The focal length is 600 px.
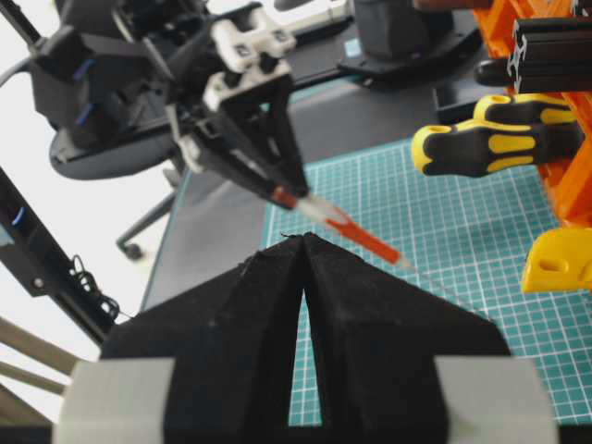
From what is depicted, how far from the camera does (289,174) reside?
36.6 cm

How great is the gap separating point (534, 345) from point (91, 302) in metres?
0.362

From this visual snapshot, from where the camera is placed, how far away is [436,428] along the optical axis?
0.062 m

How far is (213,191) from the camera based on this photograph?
2.281ft

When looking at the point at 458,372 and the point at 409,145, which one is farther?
the point at 409,145

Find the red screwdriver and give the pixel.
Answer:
(356, 236)

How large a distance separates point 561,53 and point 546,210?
33.4 cm

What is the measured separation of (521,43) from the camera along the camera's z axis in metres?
0.208

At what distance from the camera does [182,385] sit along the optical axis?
0.067m

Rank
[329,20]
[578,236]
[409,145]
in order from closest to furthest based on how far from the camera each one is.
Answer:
[578,236]
[409,145]
[329,20]

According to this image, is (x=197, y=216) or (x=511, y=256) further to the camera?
(x=197, y=216)

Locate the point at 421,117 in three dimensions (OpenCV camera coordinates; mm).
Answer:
(142, -125, 661)

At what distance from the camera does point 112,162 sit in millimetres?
1275

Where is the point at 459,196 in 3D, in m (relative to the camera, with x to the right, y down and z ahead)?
(0.153, -0.031, 0.551)

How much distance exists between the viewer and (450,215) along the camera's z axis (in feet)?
1.758

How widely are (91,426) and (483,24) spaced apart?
0.477 m

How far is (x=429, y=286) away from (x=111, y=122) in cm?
56.9

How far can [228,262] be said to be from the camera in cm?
59.4
